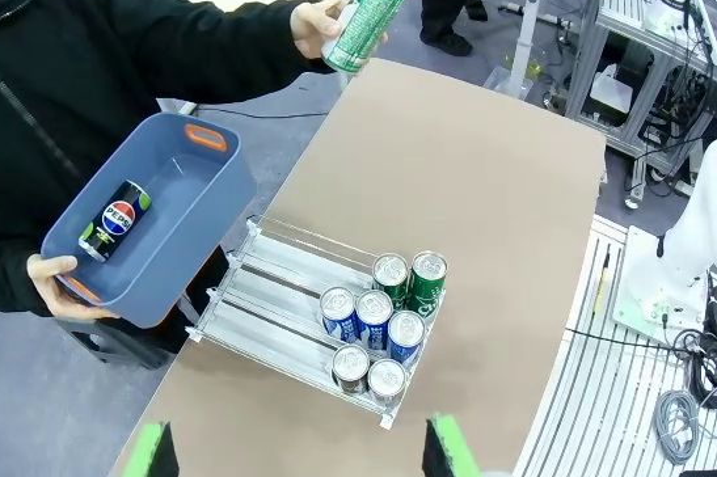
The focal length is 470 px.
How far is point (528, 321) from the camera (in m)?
0.740
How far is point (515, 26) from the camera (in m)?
2.248
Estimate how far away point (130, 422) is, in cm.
169.2
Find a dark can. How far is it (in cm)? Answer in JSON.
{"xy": [108, 231], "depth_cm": 64.6}
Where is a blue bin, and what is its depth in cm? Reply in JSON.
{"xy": [184, 159], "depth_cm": 72.7}
